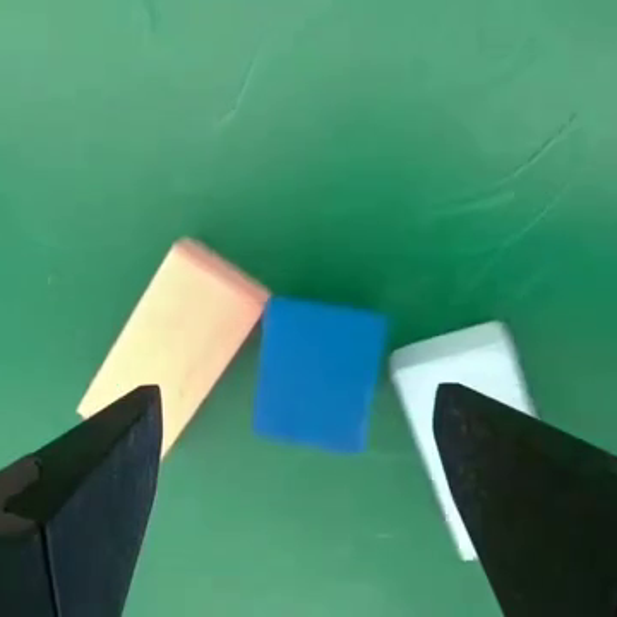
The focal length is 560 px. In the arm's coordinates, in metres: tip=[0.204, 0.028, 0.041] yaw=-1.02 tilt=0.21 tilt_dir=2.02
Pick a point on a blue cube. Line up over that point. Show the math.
Blue cube: pixel (317, 372)
Going straight down, the gripper lands at: (310, 350)
Offset right in the picture ≈ 0.002 m
Offset up in the picture ≈ -0.006 m
Picture right, in the arm's axes = (cos(yaw), sin(yaw)) = (cos(-1.02), sin(-1.02)) = (0.523, -0.852)
Picture up, in the arm's axes = (-sin(yaw), cos(yaw)) = (0.852, 0.523)
Move = offset right × picture right + offset up × picture up = 0.002 × (0.523, -0.852) + (-0.006) × (0.852, 0.523) = (-0.004, -0.005) m
Target = tip + move = (0.204, 0.028) + (-0.004, -0.005) = (0.200, 0.023) m
Length of the move = √((-0.004)² + (-0.005)²) = 0.006 m
Lined up before moving (within 0.02 m)? 0.006 < 0.02, so yes
